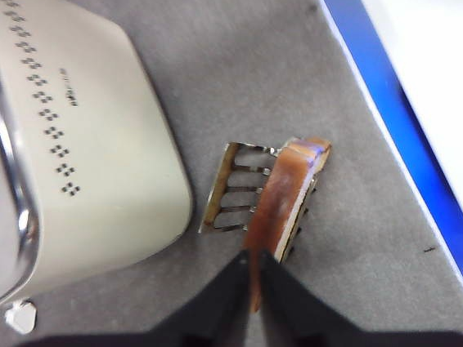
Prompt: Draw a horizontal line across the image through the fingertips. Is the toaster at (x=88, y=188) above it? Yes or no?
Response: Yes.

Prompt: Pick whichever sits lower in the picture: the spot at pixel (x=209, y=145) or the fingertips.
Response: In the picture, the fingertips appear lower than the spot at pixel (x=209, y=145).

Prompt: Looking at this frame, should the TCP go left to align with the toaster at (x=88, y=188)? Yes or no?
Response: Yes

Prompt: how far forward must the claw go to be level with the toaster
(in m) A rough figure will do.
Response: It's 0.14m.

